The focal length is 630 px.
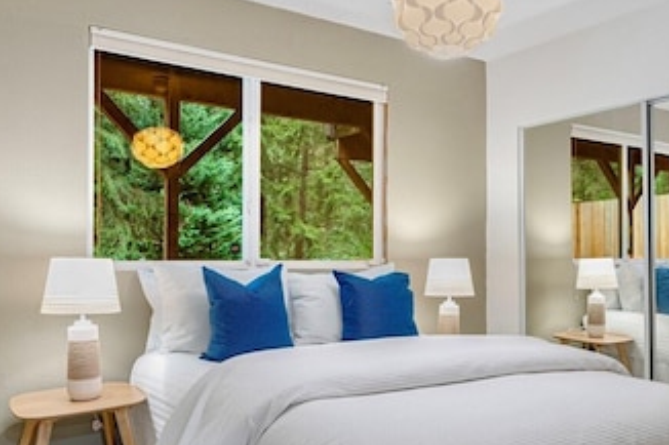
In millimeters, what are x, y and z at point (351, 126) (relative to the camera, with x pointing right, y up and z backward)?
(123, 621, -4122)

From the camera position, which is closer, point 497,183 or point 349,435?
point 349,435

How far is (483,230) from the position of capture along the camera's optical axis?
4.54 meters

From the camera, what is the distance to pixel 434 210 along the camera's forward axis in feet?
14.2

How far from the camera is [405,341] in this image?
2.70 m

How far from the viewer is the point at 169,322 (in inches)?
118

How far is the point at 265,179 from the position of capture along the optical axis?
3.72 meters

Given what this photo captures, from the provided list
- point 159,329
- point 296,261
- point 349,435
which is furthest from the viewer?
point 296,261

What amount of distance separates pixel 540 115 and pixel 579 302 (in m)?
1.27

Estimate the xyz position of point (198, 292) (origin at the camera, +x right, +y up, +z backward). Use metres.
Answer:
(-0.65, -0.34, -3.05)

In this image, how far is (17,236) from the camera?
2949mm

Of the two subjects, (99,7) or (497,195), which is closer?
(99,7)

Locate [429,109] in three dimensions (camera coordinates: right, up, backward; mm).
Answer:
(669, 773, -4349)

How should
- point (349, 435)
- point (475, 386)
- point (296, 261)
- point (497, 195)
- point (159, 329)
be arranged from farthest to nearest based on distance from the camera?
point (497, 195)
point (296, 261)
point (159, 329)
point (475, 386)
point (349, 435)

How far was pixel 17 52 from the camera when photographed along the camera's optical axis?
300cm

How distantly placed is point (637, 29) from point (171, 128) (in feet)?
8.89

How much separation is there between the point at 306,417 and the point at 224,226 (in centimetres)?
198

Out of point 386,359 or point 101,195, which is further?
point 101,195

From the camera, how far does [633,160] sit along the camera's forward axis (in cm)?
364

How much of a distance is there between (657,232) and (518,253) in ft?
3.39

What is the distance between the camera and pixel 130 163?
11.0 ft

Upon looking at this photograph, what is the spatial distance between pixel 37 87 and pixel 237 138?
3.39 feet

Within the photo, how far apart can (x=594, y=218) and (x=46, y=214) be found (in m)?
3.08
